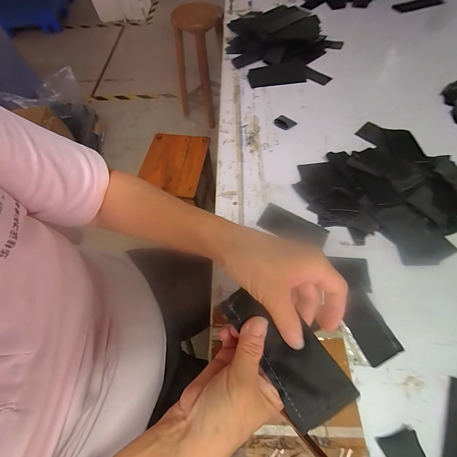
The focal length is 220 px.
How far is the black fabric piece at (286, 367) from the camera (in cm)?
18.3
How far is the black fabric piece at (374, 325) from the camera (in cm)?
30.6
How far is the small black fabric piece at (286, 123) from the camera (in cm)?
49.7
